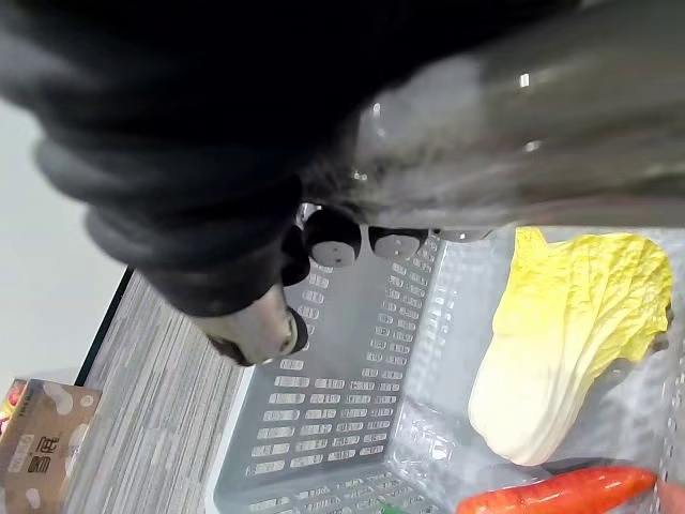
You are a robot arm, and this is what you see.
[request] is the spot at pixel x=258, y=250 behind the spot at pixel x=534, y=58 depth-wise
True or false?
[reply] True.
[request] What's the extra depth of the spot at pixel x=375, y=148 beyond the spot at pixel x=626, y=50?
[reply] About 2.2 cm.
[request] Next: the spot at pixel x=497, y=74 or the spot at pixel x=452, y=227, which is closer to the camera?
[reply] The spot at pixel x=497, y=74.
